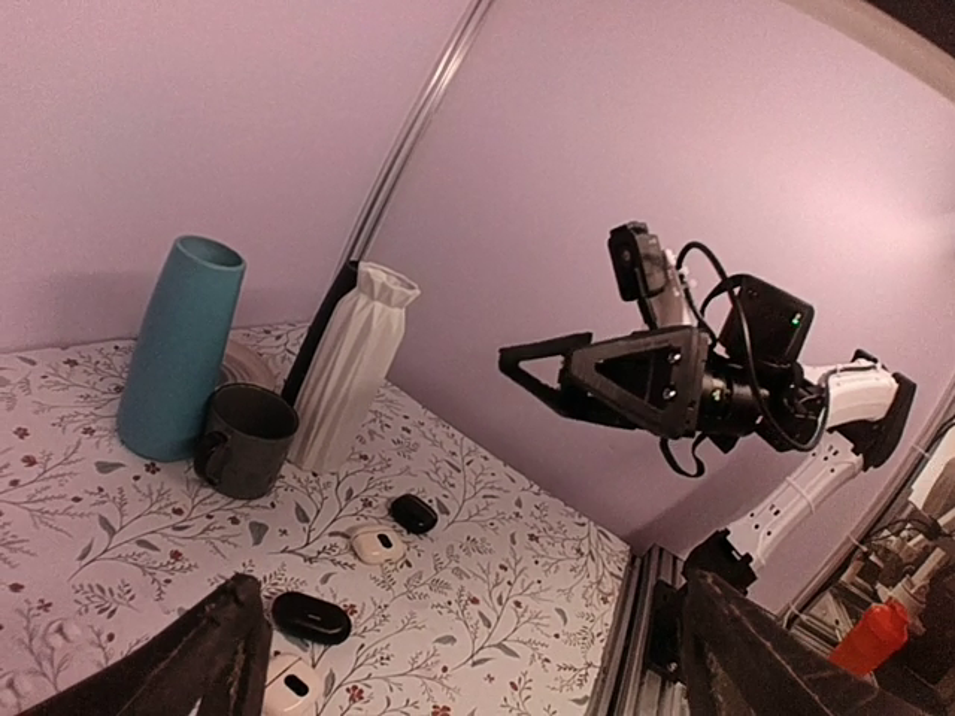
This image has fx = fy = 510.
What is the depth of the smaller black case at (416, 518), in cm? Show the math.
Real span ≈ 5.3 cm
Opposite edges: (396, 498), (429, 530)
Span in pixels = sqrt((429 - 396)^2 + (530 - 498)^2) = 46 px
Depth = focal length * real span / span in pixels = 510 * 5.3 / 46 = 58.8 cm
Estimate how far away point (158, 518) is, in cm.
37.8
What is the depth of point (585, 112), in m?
0.760
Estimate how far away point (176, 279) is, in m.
0.377
